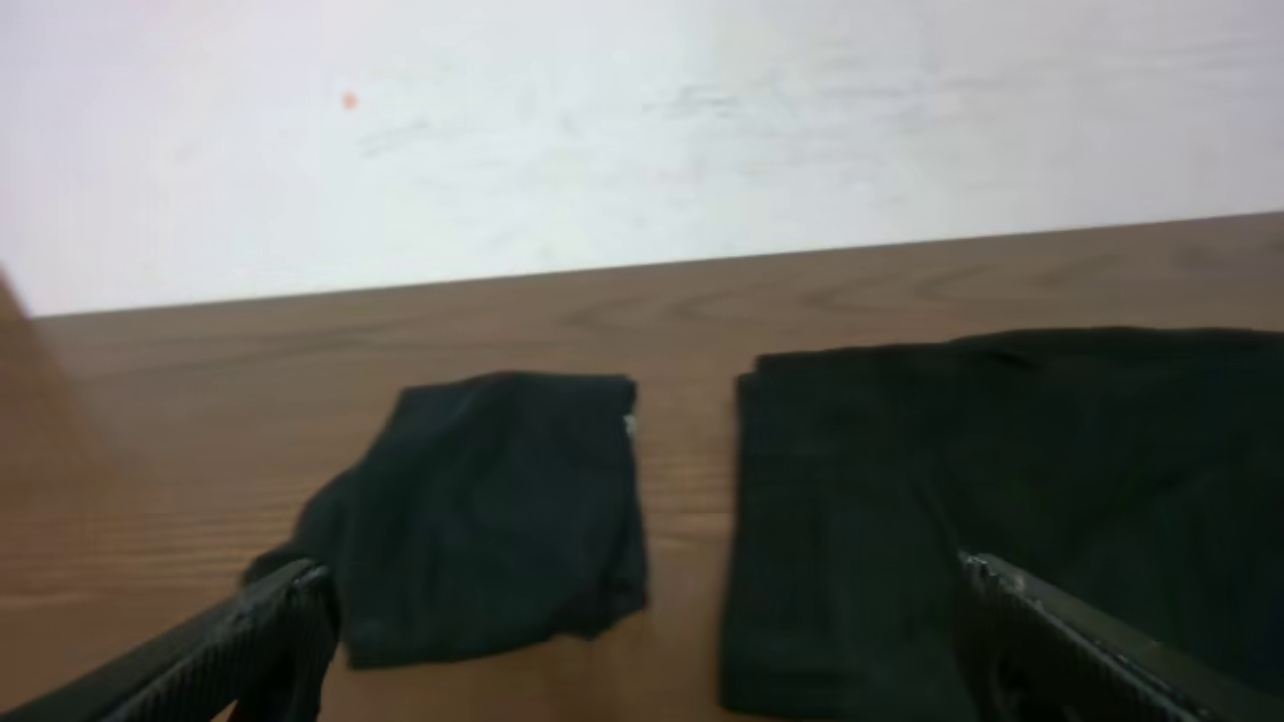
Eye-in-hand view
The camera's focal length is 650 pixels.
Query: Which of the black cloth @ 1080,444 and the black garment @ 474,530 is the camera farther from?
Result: Probably the black cloth.
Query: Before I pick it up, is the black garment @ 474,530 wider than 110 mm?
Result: Yes
